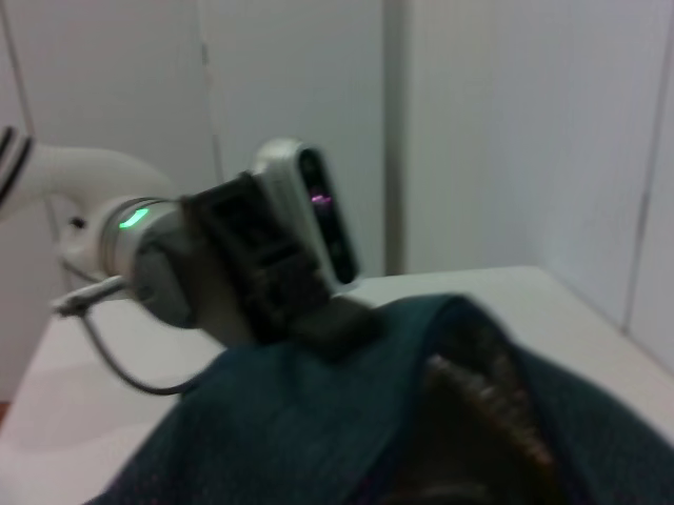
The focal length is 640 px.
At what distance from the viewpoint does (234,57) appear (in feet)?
4.516

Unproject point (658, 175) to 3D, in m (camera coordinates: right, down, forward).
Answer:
(0.274, -0.070, 0.562)

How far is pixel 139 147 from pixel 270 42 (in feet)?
1.246

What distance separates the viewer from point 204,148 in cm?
146.2

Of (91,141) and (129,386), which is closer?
(129,386)

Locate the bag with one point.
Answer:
(306,443)

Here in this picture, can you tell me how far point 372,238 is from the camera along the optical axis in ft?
5.019

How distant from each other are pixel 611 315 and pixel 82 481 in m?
0.522

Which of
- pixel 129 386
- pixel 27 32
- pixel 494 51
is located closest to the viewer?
pixel 129 386

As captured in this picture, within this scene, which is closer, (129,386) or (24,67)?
(129,386)

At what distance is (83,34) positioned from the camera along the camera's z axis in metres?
1.340

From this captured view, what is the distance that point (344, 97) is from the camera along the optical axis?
1394 millimetres

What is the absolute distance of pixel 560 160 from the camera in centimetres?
72.3

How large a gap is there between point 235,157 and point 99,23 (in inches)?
15.19

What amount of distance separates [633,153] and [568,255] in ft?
0.548

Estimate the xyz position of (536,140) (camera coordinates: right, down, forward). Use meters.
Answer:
(0.231, -0.138, 0.771)

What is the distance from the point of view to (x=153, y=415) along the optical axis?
1.800 ft

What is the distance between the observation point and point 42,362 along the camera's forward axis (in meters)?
0.619
